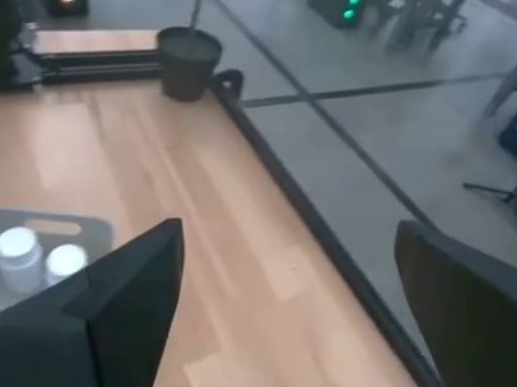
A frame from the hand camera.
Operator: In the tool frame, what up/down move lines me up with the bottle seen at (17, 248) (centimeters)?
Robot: Move 15.7 centimeters down.
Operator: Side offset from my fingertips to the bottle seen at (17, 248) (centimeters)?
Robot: That's 24.3 centimeters to the left.
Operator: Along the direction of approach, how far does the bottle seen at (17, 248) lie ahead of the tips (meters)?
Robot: 0.262 meters ahead.
